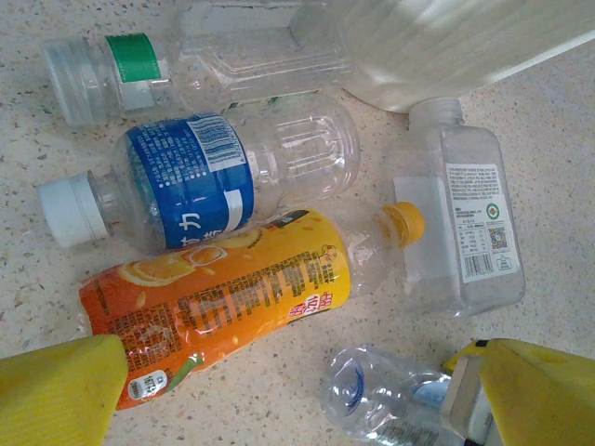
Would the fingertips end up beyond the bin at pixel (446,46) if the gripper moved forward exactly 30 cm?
yes
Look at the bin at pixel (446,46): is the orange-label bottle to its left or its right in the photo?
left
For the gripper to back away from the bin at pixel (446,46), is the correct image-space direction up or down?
down
